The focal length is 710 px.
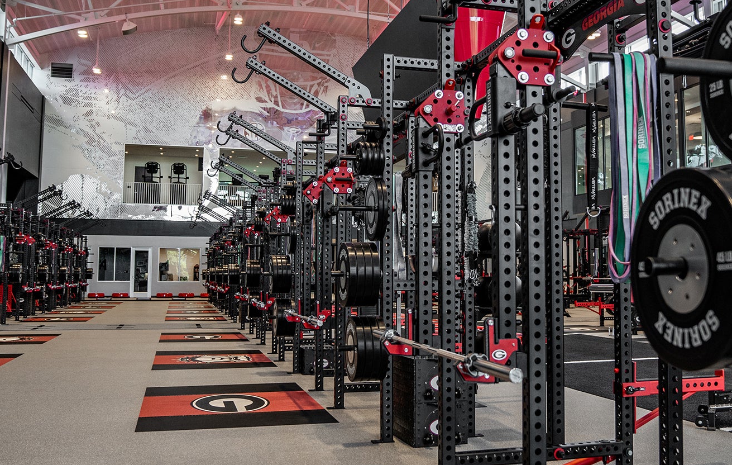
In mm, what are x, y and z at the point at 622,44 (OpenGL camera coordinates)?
(1386, 1018, -3695)

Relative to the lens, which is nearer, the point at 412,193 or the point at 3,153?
the point at 412,193

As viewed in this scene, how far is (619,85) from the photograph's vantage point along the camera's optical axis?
2.42 m

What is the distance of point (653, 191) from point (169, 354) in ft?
26.3

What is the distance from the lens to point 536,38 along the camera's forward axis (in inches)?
107

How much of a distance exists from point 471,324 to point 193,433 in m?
1.83

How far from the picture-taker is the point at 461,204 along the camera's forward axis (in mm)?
5180

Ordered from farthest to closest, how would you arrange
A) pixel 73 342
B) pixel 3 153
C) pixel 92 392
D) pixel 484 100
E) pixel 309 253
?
pixel 3 153, pixel 73 342, pixel 309 253, pixel 92 392, pixel 484 100

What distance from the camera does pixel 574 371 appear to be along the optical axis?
6884mm

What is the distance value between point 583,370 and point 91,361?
5222 mm

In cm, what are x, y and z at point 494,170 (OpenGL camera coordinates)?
(49, 24, -268)

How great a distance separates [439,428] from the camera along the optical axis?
321cm

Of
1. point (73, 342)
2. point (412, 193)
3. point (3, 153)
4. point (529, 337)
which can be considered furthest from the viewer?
point (3, 153)

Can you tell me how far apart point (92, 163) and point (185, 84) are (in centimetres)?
379

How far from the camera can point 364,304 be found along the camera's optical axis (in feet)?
14.9

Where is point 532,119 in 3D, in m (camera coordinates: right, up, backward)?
(0.60, 0.41, -2.50)

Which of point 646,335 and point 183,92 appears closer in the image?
point 646,335

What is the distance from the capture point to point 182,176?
24993 millimetres

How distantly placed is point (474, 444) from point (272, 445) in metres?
1.18

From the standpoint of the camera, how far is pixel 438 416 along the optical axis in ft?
13.5

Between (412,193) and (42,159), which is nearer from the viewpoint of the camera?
(412,193)

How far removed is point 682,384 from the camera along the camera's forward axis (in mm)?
2795

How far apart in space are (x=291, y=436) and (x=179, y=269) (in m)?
21.5
